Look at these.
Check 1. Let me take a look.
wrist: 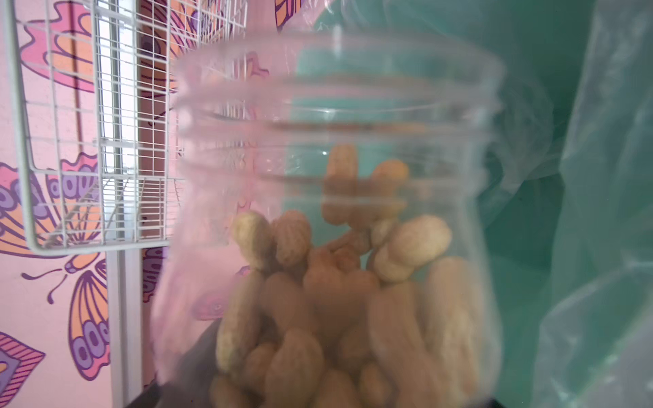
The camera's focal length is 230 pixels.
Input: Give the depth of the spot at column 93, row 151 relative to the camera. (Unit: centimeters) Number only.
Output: 25
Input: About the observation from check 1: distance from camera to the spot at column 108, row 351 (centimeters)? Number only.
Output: 30
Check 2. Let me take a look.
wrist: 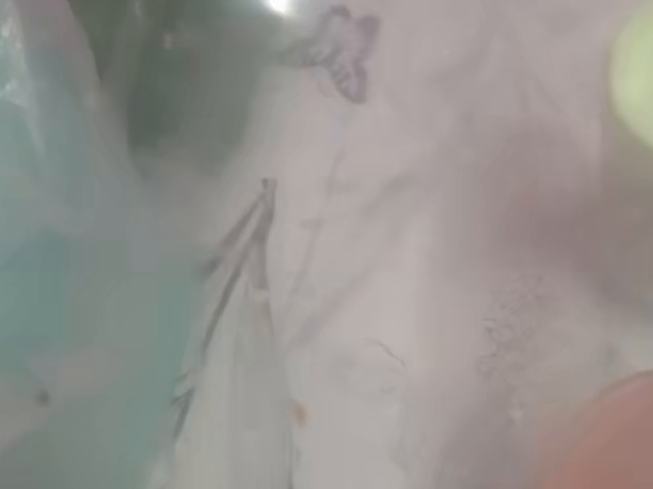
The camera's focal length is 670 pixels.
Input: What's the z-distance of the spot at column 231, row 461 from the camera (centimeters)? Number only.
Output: 36
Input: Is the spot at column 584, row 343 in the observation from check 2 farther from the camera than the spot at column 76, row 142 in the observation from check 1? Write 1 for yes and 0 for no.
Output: 1
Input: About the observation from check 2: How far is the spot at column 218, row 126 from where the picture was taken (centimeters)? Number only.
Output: 47
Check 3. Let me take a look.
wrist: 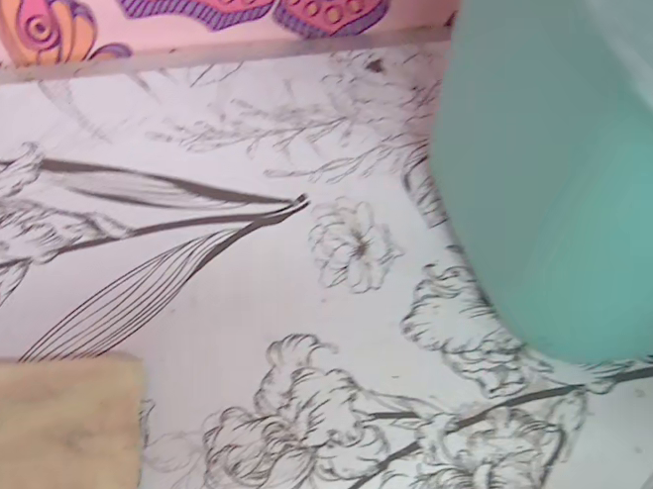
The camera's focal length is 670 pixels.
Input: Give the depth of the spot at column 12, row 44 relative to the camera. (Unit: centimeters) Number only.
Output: 48
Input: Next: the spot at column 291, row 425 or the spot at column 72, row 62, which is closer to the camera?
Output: spot at column 291, row 425
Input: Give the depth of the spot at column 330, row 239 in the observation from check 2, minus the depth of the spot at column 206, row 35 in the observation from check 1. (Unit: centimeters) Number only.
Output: 13
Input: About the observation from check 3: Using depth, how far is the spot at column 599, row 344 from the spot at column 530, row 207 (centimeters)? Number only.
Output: 8
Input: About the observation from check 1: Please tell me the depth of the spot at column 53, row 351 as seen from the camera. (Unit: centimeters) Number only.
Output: 28
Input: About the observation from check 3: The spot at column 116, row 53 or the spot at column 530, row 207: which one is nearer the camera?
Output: spot at column 530, row 207
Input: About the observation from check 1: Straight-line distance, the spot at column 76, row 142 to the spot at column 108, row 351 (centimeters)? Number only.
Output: 25
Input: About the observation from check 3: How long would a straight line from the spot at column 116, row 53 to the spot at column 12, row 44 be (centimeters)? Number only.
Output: 8
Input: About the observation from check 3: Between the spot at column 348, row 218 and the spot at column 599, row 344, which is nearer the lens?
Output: spot at column 599, row 344
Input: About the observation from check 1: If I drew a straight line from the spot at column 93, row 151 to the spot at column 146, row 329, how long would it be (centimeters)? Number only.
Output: 22
